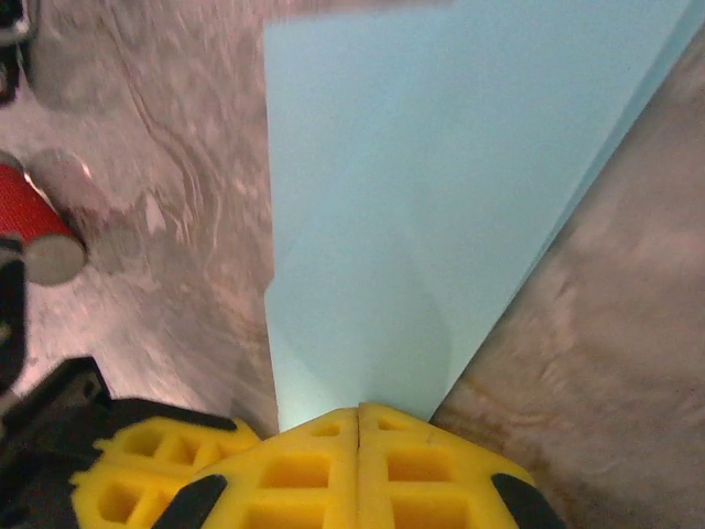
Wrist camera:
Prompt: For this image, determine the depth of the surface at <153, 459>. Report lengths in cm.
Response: 12.2 cm

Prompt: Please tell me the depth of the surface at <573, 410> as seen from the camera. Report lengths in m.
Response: 0.068 m

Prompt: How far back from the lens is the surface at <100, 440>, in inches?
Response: 4.9 in

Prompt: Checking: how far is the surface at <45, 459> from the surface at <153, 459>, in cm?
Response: 3.0 cm

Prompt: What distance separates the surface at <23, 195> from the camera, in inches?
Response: 12.8 in

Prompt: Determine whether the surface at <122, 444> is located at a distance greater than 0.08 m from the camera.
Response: Yes

